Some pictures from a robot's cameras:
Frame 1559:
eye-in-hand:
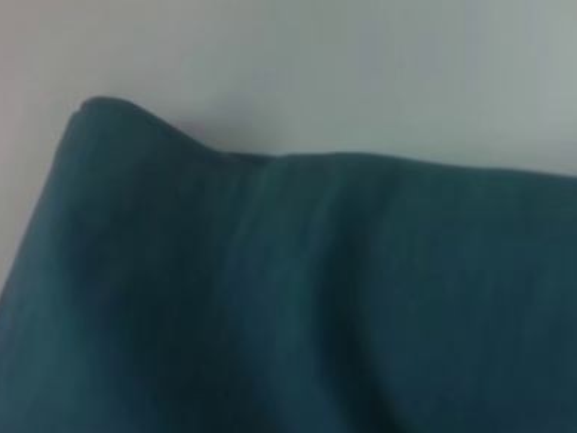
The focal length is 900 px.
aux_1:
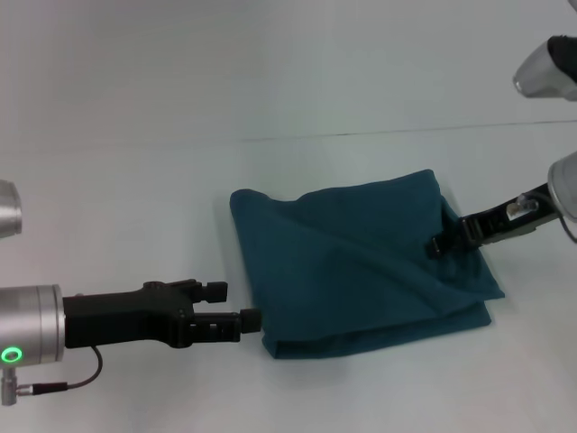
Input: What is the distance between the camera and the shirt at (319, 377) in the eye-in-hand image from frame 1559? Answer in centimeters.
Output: About 27.4cm
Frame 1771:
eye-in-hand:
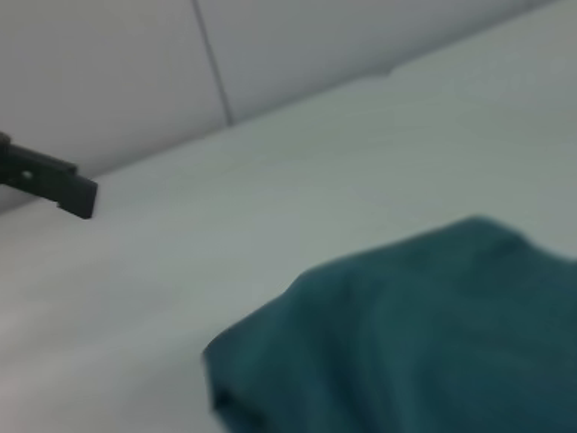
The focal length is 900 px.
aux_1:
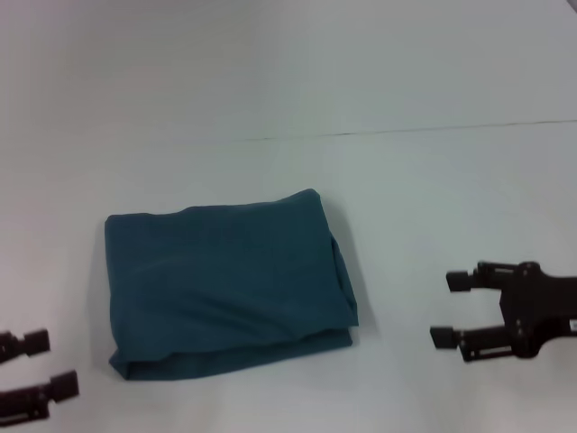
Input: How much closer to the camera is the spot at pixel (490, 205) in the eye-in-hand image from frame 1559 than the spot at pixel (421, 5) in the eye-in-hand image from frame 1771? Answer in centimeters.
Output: 65.5cm
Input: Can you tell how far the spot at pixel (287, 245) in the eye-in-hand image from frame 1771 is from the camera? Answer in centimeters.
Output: About 64.6cm
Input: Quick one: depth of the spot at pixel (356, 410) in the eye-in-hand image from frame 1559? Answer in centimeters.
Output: About 26.7cm
